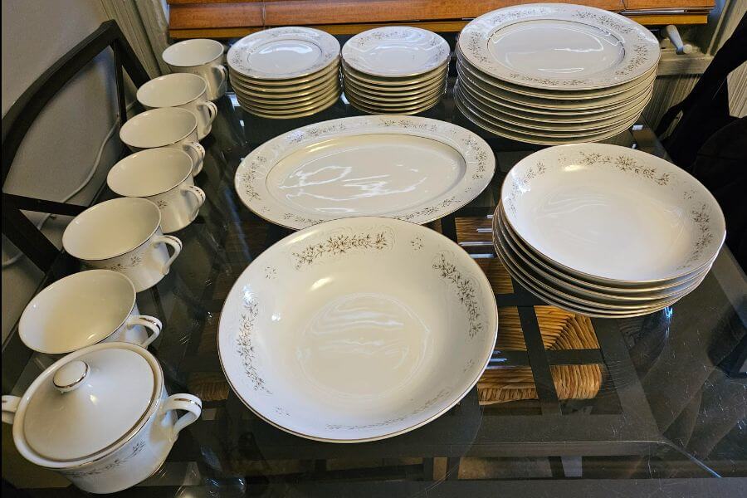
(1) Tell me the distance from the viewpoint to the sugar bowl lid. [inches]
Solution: 17.4 inches
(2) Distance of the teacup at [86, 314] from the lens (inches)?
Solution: 22.4 inches
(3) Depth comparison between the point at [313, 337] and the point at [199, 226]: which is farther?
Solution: The point at [199, 226]
